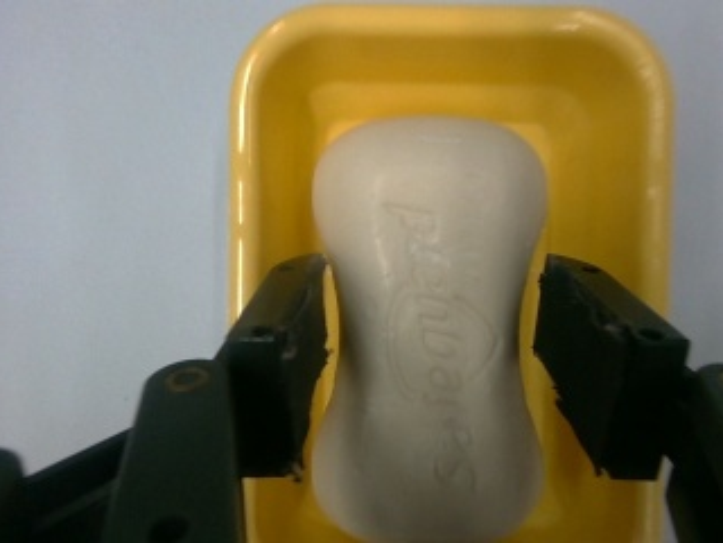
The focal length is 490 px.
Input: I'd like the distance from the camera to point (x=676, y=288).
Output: 0.135 m.
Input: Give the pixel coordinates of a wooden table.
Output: No wooden table in view.
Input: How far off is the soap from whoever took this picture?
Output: 0.080 m.
